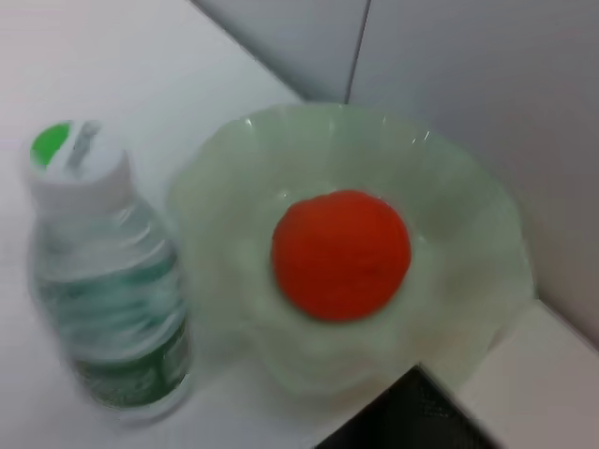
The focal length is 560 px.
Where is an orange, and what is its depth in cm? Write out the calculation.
Location: (343, 253)
Opposite edges: (274, 266), (409, 246)
Span in pixels = √((409 − 274)² + (266 − 246)²) = 136 px
Actual span ≈ 8.0 cm
Distance = focal length × actual span ÷ span in pixels = 560 × 8.0 ÷ 136 = 32.9 cm
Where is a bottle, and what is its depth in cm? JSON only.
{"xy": [108, 281], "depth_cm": 22.0}
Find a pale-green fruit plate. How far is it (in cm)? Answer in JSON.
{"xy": [469, 188], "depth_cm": 38.0}
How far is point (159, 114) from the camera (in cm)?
45.9
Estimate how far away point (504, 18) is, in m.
0.326
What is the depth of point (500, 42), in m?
0.335
